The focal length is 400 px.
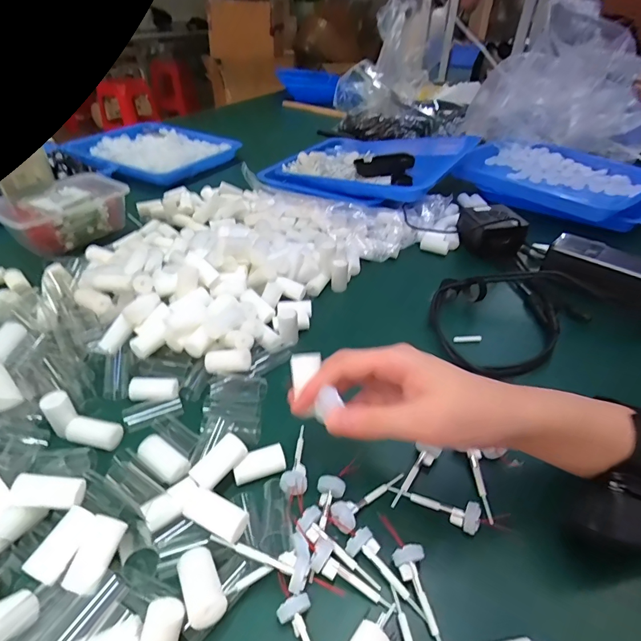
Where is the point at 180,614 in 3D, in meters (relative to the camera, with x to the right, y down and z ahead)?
(-0.077, 0.161, 0.220)

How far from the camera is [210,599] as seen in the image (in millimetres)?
223

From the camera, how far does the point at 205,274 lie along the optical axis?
17.80 inches

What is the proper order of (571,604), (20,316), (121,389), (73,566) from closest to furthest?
(73,566), (571,604), (121,389), (20,316)

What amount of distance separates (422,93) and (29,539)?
1591 millimetres

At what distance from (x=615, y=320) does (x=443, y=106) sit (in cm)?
81.6

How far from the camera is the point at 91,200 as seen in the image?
1.993ft

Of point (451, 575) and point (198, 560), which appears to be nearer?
point (198, 560)

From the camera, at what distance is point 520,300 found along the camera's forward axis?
524mm

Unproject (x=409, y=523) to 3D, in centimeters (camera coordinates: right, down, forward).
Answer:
(6.9, 15.9, 31.4)

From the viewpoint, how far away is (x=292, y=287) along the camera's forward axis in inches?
18.94

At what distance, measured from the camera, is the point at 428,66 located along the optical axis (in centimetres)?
139.6

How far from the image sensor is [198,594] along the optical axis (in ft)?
0.75

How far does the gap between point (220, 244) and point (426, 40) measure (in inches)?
49.47

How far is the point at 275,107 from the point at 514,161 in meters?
0.93

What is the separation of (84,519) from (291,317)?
24.6 cm

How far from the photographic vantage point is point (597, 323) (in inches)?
19.33

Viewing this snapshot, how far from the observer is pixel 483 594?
28.9 centimetres

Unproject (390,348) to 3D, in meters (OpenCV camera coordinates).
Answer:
(0.046, 0.018, 0.262)

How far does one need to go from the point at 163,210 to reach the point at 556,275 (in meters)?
0.59

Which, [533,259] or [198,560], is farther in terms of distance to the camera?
[533,259]

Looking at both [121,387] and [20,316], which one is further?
[20,316]

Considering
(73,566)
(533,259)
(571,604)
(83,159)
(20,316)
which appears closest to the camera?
(73,566)
